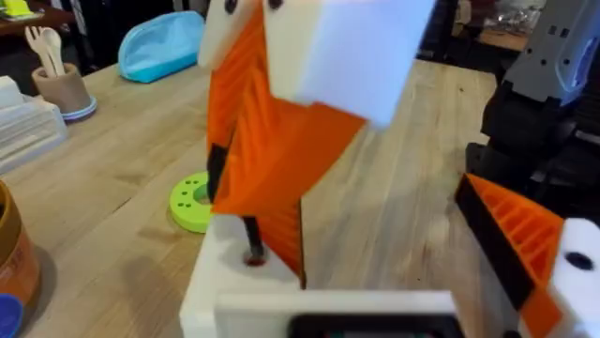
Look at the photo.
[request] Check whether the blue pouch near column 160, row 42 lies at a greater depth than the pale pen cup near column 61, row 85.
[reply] yes
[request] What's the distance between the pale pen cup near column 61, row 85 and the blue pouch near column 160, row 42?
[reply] Roughly 22.5 cm.
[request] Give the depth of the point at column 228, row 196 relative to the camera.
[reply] Depth: 13.1 cm.
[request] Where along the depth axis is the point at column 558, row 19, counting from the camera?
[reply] It's about 32.7 cm away.
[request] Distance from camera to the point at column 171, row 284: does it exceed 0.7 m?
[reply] no
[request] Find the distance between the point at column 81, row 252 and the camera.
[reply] I'd say 33.8 cm.
